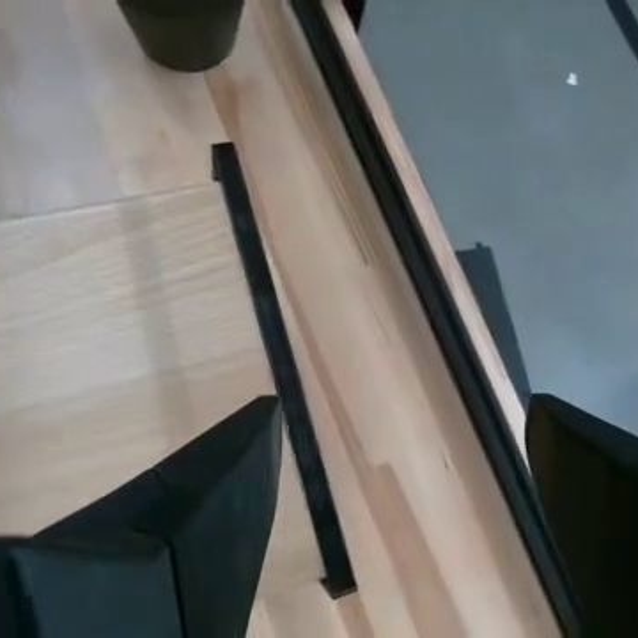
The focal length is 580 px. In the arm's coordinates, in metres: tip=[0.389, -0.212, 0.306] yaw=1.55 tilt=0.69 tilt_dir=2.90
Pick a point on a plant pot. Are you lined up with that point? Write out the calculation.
Plant pot: pixel (186, 29)
Going straight down, the gripper lands at: (324, 462)
Offset right in the picture ≈ -0.091 m
Offset up in the picture ≈ 0.305 m
Picture right, in the arm's axes = (cos(yaw), sin(yaw)) = (cos(1.55), sin(1.55)) = (0.021, 1.000)
Picture up, in the arm's axes = (-sin(yaw), cos(yaw)) = (-1.000, 0.021)
Move = offset right × picture right + offset up × picture up = -0.091 × (0.021, 1.000) + 0.305 × (-1.000, 0.021) = (-0.307, -0.085) m
Goal = tip + move = (0.389, -0.212) + (-0.307, -0.085) = (0.082, -0.297) m
Length of the move = √((-0.307)² + (-0.085)²) = 0.319 m
Lined up (within 0.02 m)? 0.319 ≥ 0.02, so no
